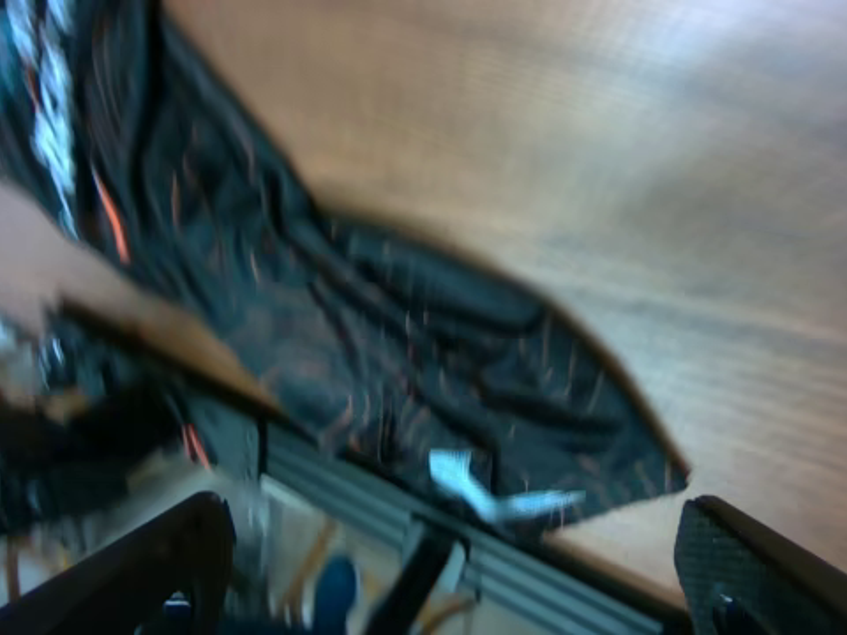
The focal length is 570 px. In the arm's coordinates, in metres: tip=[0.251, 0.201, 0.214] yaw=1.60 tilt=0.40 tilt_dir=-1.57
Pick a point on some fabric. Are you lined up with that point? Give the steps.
Fabric: at (413, 358)
Spot straight below the gripper: (632, 218)
Error right in the picture ≈ -0.117 m
Error up in the picture ≈ -0.098 m
Picture right, in the arm's axes = (cos(yaw), sin(yaw)) = (cos(1.60), sin(1.60)) = (-0.029, 1.000)
Picture up, in the arm's axes = (-sin(yaw), cos(yaw)) = (-1.000, -0.029)
Move = error right × picture right + error up × picture up = -0.117 × (-0.029, 1.000) + (-0.098) × (-1.000, -0.029) = (0.101, -0.114) m
Target = tip + move = (0.251, 0.201) + (0.101, -0.114) = (0.352, 0.087) m
Length of the move = √(0.101² + (-0.114)²) = 0.152 m
Lined up (within 0.02 m)? 0.152 ≥ 0.02, so no
